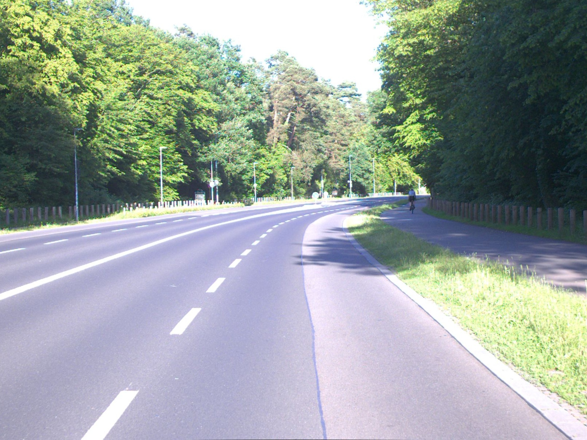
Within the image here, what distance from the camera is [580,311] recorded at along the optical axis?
12923mm

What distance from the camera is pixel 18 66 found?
6982 cm

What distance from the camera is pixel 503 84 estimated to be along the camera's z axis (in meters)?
46.7

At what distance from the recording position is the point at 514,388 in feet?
32.7

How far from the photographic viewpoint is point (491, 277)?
19749 mm

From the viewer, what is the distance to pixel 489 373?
35.0 ft

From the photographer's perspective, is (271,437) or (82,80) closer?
(271,437)

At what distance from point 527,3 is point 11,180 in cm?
3576

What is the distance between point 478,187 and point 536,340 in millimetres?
54737

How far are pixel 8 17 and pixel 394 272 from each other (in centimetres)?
5027

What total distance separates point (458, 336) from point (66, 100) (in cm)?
6090

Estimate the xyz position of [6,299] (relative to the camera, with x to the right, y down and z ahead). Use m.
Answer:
(-3.93, 1.08, 17.22)

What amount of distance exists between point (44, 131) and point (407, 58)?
23.7m

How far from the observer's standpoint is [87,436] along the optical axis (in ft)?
25.3

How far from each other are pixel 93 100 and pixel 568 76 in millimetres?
43817

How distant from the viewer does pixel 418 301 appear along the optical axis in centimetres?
1738

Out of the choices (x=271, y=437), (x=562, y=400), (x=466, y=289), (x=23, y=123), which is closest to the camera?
(x=271, y=437)

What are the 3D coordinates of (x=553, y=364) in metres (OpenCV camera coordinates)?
(2.27, 1.25, 10.98)

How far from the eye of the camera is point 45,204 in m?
66.1

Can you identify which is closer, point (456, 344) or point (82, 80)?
point (456, 344)

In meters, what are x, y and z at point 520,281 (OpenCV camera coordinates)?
(3.33, 0.89, 18.48)

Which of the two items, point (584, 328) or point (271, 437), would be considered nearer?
point (271, 437)

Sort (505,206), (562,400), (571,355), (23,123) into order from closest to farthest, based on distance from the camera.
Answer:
(562,400) → (571,355) → (505,206) → (23,123)
